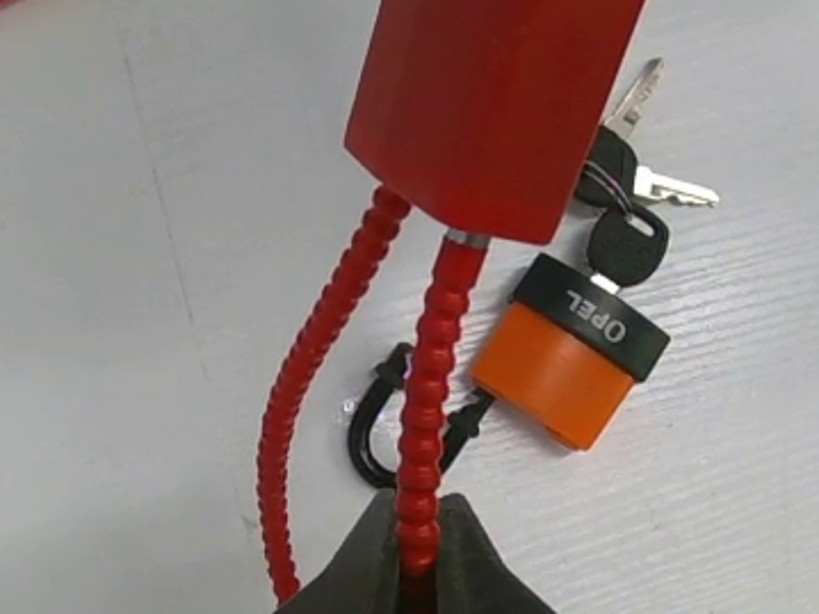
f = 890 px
Which is the more compact object in reality, the orange padlock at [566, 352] or the red lock? Answer: the red lock
what move in the camera's directions, left/right, up/down and forward/back, gets the orange padlock at [566, 352] to where the key at [623, 247] is? [centimetres] Answer: 1.8 cm right, 3.1 cm up, 1.0 cm forward
If the key were pushed to the red lock, would it move closer to the viewer or farther from the viewer? Answer: closer
